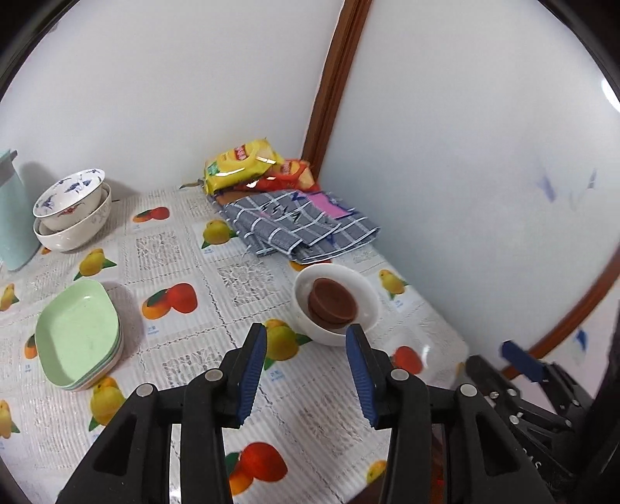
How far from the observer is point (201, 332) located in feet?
0.923

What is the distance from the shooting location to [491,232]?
0.382 metres

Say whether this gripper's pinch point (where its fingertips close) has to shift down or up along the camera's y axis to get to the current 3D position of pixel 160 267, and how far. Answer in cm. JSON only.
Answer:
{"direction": "up", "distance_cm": 3.9}

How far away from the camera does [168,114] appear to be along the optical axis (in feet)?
1.282

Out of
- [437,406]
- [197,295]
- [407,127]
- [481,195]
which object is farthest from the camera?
[407,127]

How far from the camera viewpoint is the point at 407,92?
415 mm

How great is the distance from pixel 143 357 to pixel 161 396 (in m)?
0.229

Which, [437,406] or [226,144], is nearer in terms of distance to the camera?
[437,406]

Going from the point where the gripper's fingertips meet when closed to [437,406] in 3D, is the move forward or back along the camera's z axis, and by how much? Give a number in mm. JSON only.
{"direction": "back", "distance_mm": 69}

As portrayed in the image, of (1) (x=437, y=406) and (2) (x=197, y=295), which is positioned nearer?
(1) (x=437, y=406)

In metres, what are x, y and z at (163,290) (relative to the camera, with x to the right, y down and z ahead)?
(-0.207, 0.030, 0.302)

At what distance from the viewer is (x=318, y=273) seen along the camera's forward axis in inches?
13.42

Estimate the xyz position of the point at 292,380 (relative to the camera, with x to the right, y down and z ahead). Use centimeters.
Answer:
(-1.7, 13.4, 26.8)

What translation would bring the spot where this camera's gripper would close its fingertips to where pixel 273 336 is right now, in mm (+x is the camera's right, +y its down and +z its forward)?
(-43, 53, 176)

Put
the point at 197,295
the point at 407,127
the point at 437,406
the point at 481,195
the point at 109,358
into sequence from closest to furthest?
1. the point at 437,406
2. the point at 109,358
3. the point at 197,295
4. the point at 481,195
5. the point at 407,127

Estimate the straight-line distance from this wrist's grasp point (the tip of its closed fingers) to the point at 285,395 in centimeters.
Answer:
16.7

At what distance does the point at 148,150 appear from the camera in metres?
0.417

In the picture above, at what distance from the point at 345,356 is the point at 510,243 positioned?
406 millimetres

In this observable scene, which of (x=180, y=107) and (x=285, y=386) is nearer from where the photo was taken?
(x=285, y=386)

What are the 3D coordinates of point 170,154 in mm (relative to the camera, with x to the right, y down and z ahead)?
(-330, -281, 462)

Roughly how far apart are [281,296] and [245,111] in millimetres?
491

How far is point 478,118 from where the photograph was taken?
0.315m

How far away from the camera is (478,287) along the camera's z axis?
439 mm

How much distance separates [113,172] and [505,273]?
35.66 inches

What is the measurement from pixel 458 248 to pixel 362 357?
50.1 centimetres

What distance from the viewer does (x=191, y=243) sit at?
0.385 metres

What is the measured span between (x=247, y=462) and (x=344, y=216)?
1.554ft
